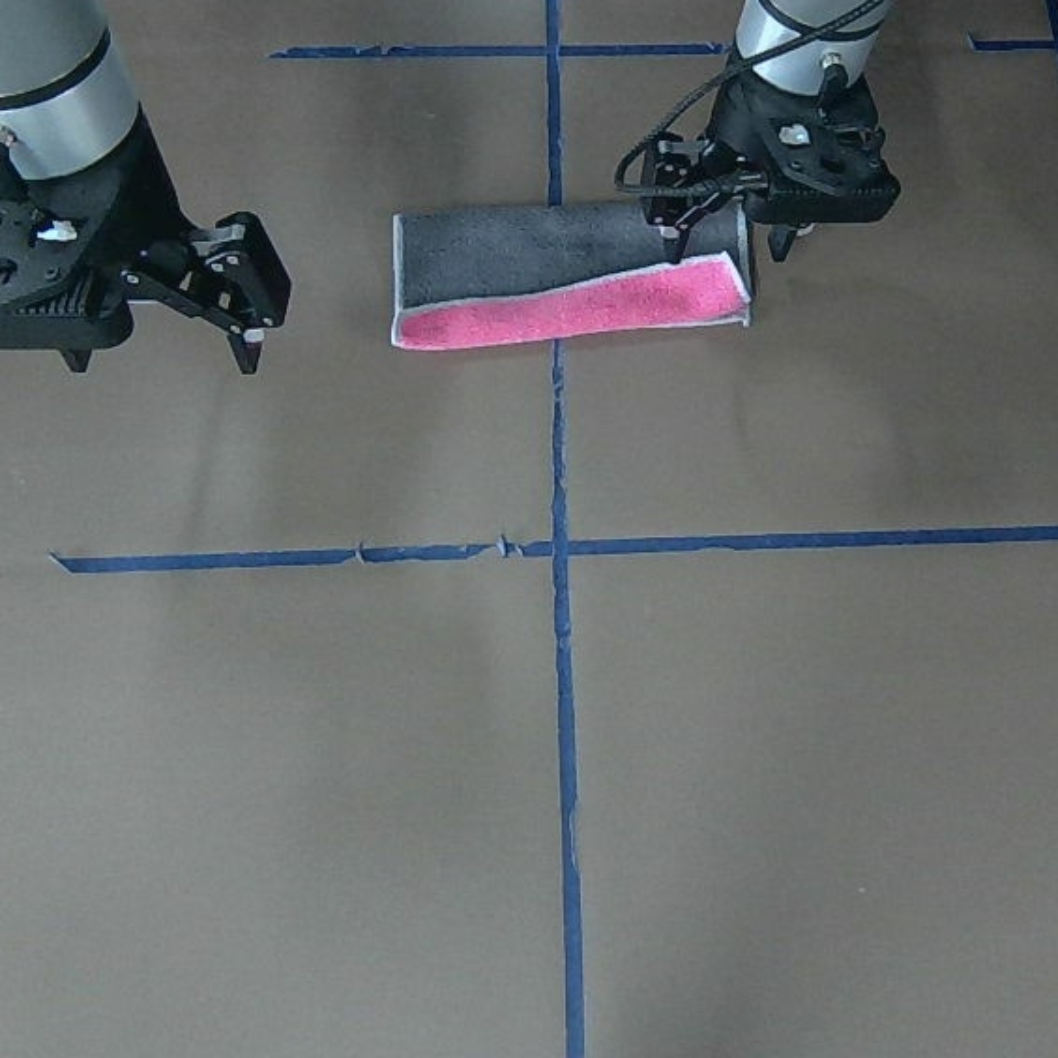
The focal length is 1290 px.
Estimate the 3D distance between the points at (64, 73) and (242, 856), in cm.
46.3
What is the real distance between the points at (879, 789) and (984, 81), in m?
0.55
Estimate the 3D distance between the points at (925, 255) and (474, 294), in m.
0.33
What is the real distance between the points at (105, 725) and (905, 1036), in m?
0.50
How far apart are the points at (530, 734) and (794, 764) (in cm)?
16.1
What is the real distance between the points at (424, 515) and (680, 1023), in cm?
34.0
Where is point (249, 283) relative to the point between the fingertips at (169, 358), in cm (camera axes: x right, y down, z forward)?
6.6, -3.5, -7.0
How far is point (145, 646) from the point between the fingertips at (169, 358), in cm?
20.3
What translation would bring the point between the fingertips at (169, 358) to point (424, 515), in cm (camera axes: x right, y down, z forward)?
11.6, 9.9, 13.5
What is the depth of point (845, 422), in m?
0.88
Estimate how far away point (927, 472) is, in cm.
87.3
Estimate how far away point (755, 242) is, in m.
0.92
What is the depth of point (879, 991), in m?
0.73
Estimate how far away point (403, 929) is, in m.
0.74
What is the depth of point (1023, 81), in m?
1.01
